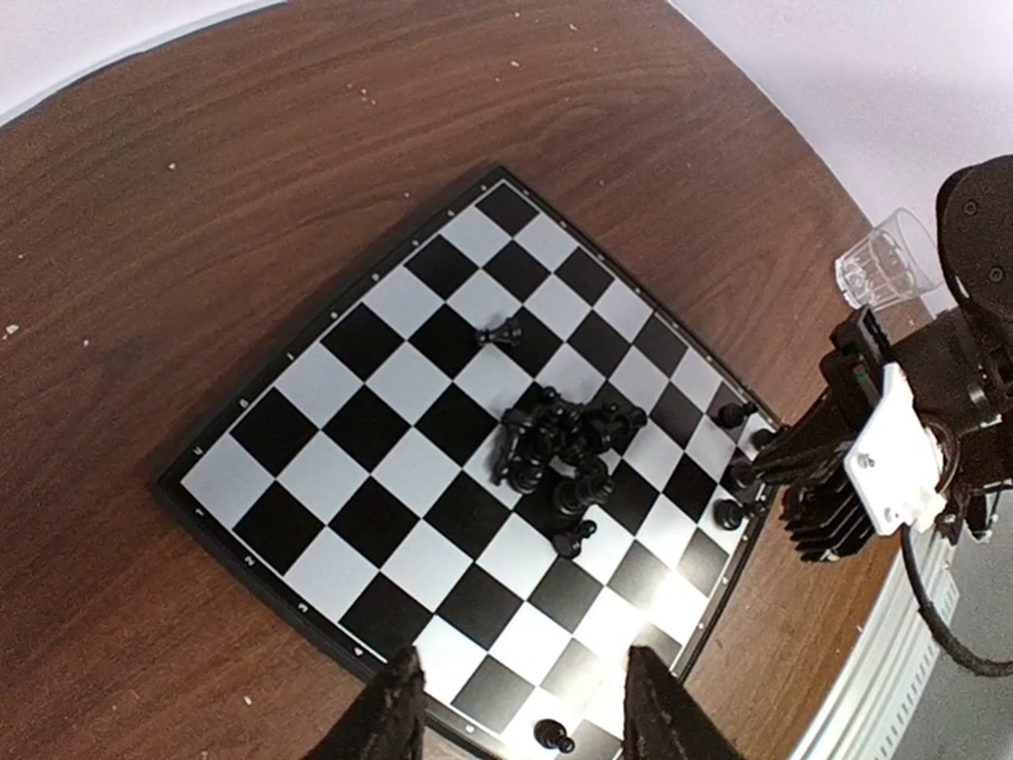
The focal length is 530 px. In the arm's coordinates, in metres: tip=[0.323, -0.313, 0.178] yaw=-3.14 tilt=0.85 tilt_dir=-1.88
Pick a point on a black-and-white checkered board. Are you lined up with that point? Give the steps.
Black-and-white checkered board: at (345, 490)
Spot straight below the gripper: (415, 623)
Gap right in the image ≈ -0.036 m
Gap up in the image ≈ 0.059 m
Image right, in the arm's axes = (cos(yaw), sin(yaw)) = (cos(-3.14), sin(-3.14)) = (-1.000, -0.002)
Image up, in the arm's axes = (-sin(yaw), cos(yaw)) = (0.002, -1.000)
Move = gap right · image right + gap up · image up = -0.036 · (-1.000, -0.002) + 0.059 · (0.002, -1.000) = (0.036, -0.059) m
New position = tip + move = (0.323, -0.313) + (0.036, -0.059) = (0.359, -0.372) m
Distance to move = √(0.036² + (-0.059)²) = 0.069 m
Lined up (within 0.02 m)? 0.069 ≥ 0.02, so no
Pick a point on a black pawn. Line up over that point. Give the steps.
Black pawn: at (550, 732)
Spot straight below the gripper: (415, 623)
Gap right in the image ≈ 0.067 m
Gap up in the image ≈ -0.056 m
Image right, in the arm's axes = (cos(yaw), sin(yaw)) = (cos(-3.14), sin(-3.14)) = (-1.000, -0.002)
Image up, in the arm's axes = (-sin(yaw), cos(yaw)) = (0.002, -1.000)
Move = gap right · image right + gap up · image up = 0.067 · (-1.000, -0.002) + (-0.056) · (0.002, -1.000) = (-0.067, 0.056) m
New position = tip + move = (0.323, -0.313) + (-0.067, 0.056) = (0.256, -0.257) m
Distance to move = √((-0.067)² + 0.056²) = 0.087 m
Lined up before the move (within 0.02 m)? 0.087 ≥ 0.02, so no
